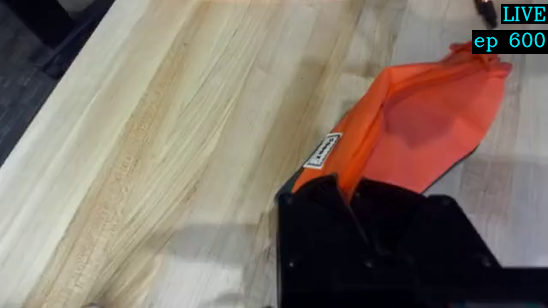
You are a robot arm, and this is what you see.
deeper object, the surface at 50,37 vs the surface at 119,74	surface at 50,37
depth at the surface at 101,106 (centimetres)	31
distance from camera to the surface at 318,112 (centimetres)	31
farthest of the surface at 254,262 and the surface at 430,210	surface at 254,262
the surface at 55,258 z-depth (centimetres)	26
